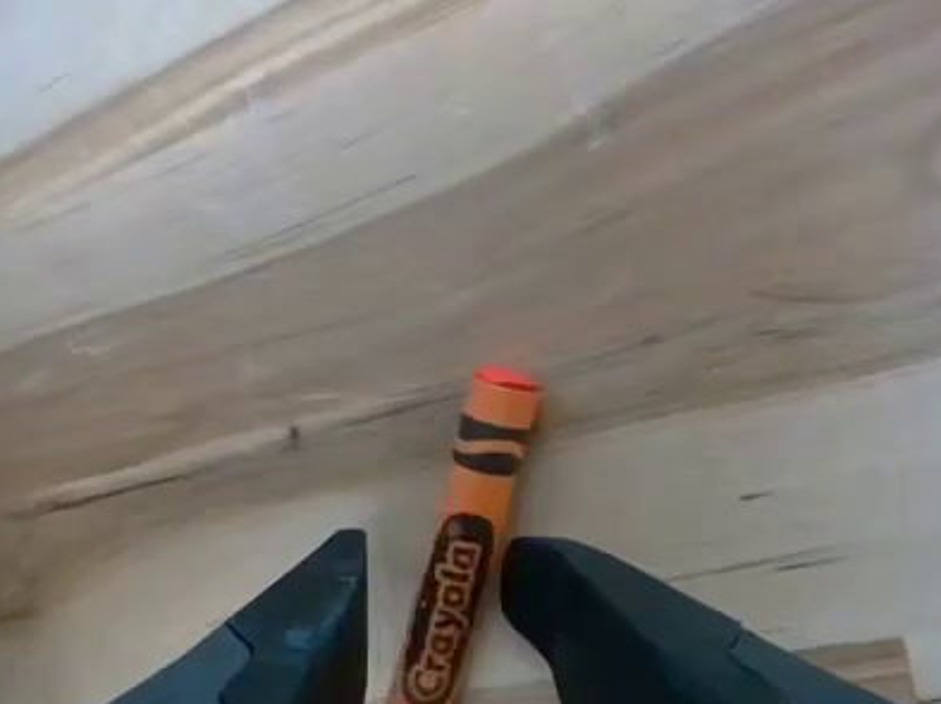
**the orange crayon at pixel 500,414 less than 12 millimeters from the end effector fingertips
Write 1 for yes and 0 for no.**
0

